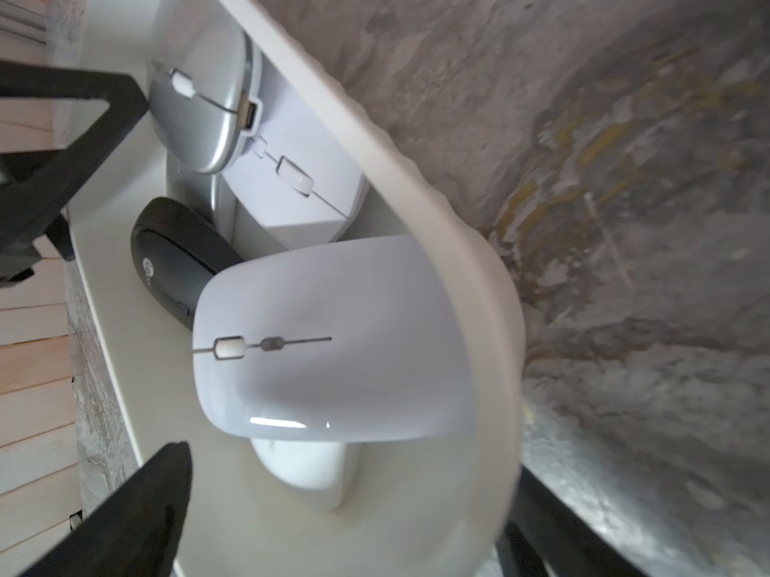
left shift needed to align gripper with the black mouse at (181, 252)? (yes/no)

Yes.

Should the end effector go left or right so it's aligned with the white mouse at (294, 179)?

That's left.

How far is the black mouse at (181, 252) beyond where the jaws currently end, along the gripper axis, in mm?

88 mm from the fingertips.

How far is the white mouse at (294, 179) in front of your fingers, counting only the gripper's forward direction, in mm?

About 80 mm along the axis.

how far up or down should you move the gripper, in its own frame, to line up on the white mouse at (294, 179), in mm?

Shift 53 mm up.

